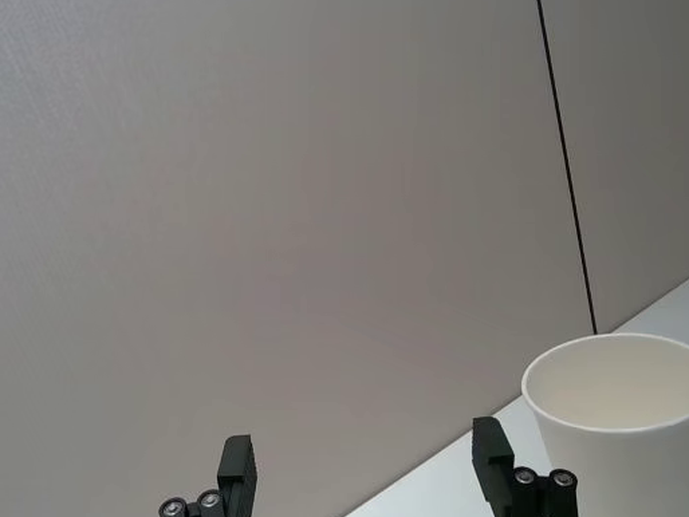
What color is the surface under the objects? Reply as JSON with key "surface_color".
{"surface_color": "white"}

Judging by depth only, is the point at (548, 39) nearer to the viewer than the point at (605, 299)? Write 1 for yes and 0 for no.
1

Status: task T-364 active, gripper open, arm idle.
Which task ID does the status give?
T-364

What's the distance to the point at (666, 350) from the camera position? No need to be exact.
28 cm.

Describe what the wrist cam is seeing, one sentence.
A plain white cup sits at the lower right on a white surface in front of a grey panel with a thin black line, with two black gripper fingers at the bottom edge.

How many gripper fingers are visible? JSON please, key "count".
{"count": 2}

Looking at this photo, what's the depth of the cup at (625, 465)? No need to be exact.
23 cm.

